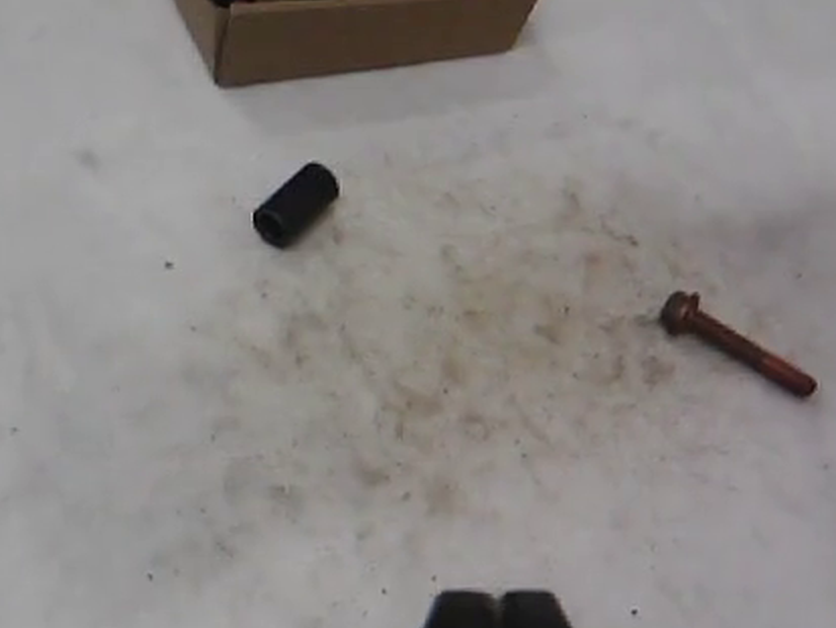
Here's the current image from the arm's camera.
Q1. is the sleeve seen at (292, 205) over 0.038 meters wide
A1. No.

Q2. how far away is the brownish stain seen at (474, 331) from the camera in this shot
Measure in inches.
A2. 15.7 inches.

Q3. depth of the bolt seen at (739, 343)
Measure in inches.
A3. 16.9 inches.

